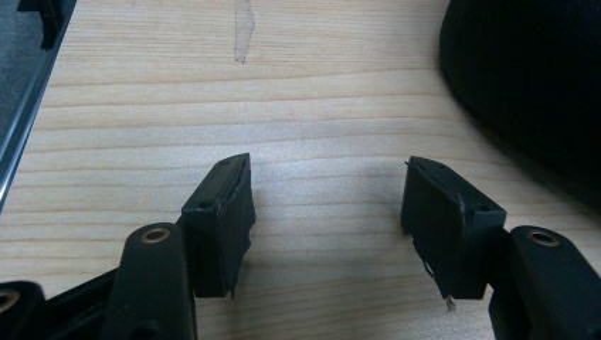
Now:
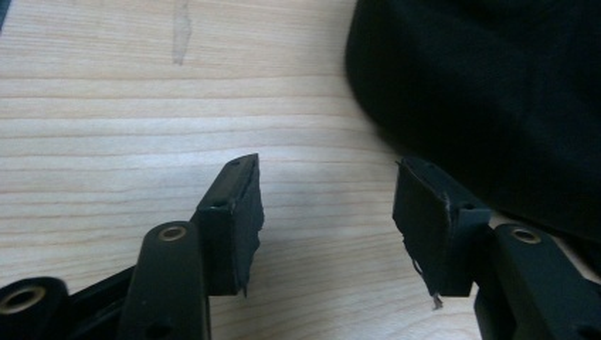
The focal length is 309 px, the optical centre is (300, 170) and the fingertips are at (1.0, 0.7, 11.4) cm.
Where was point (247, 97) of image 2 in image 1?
[319, 97]
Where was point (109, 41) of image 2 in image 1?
[168, 42]
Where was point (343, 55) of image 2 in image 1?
[435, 45]
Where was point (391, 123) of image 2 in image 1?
[494, 119]
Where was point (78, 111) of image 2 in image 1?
[134, 118]
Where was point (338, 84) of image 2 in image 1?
[429, 79]
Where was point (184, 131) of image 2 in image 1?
[247, 139]
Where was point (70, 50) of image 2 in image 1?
[128, 53]
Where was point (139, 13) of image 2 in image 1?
[199, 9]
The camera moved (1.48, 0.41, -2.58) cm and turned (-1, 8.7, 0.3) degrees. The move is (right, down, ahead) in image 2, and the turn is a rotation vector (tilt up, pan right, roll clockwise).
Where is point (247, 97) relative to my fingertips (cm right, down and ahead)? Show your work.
Same point in image 1: (319, 97)
Lens distortion: small
With the camera's turn undone = (319, 97) rotated by (1, -8.7, -0.3) degrees = (272, 91)
Parallax in x = 272 - 247 = 25 px
Pixels from centre = 272 - 300 = -28 px
Depth = (focal length * move right - pixels from centre * move ahead) / parallax = (309 * 1.48 - (-28) * (-2.58)) / 25 = (457.32 - 72.24) / 25 = 385.08 / 25 = 15.4 cm
Right of the camera = (x - centre x) * depth / focal length = (247 - 300) * 15.4 / 309 = -2.6 cm
Down from the camera = (y - centre y) * depth / focal length = (97 - 170) * 15.4 / 309 = -3.6 cm
Offset = (right, down, depth) - fingertips = (-2.6, -3.6, 15.4) - (1.0, 0.7, 11.4) = (-3.6, -4.3, 4.0) cm
Would closing now pinch that exact spot? no
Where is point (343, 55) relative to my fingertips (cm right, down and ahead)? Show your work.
Same point in image 1: (435, 45)
Lens distortion: small
With the camera's turn undone = (435, 45) rotated by (1, -8.7, -0.3) degrees = (382, 45)
Parallax in x = 382 - 343 = 39 px
Pixels from centre = 382 - 300 = 82 px
Depth = (focal length * move right - pixels from centre * move ahead) / parallax = (309 * 1.48 - 82 * (-2.58)) / 39 = (457.32 - (-211.56)) / 39 = 668.88 / 39 = 17.2 cm
Right of the camera = (x - centre x) * depth / focal length = (343 - 300) * 17.2 / 309 = 2.4 cm
Down from the camera = (y - centre y) * depth / focal length = (55 - 170) * 17.2 / 309 = -6.4 cm
Offset = (right, down, depth) - fingertips = (2.4, -6.4, 17.2) - (1.0, 0.7, 11.4) = (1.4, -7.1, 5.8) cm
Would closing now pinch that exact spot? no
